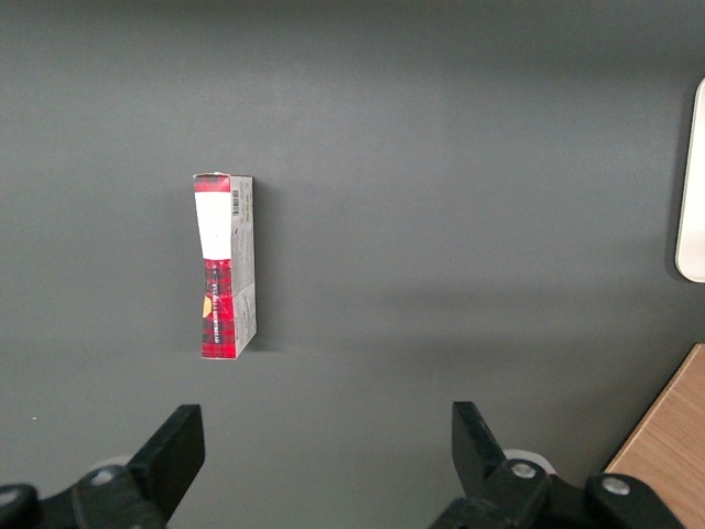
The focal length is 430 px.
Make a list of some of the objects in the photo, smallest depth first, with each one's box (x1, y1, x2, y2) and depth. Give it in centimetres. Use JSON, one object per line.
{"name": "red and white box", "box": [194, 173, 257, 359], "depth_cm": 43.9}
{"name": "brown wooden board", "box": [606, 344, 705, 528], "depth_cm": 53.4}

